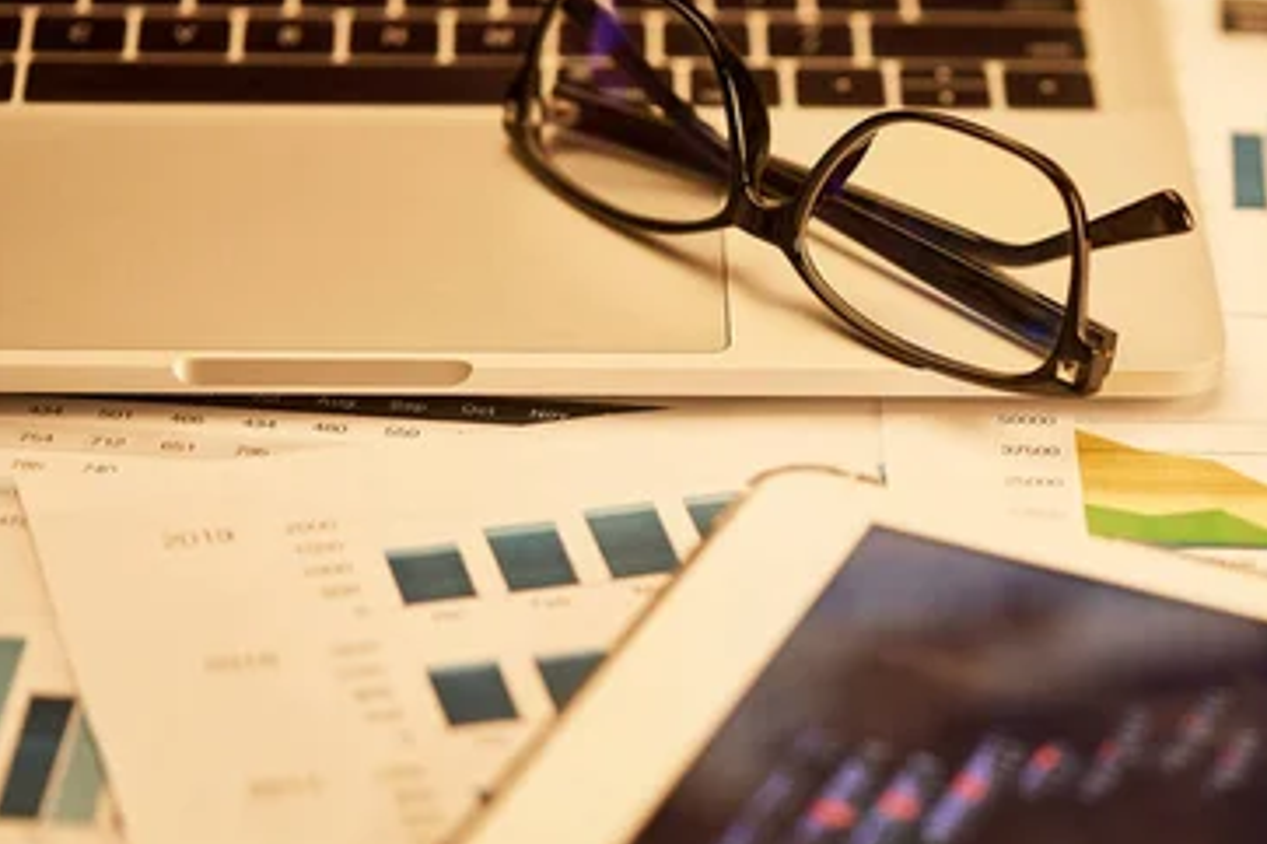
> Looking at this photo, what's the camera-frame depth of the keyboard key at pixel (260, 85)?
around 85.9 centimetres
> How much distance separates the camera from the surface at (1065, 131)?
around 86.3 centimetres
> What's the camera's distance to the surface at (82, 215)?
around 82.3 centimetres
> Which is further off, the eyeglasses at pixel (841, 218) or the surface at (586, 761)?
the eyeglasses at pixel (841, 218)
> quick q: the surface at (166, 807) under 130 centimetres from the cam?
yep
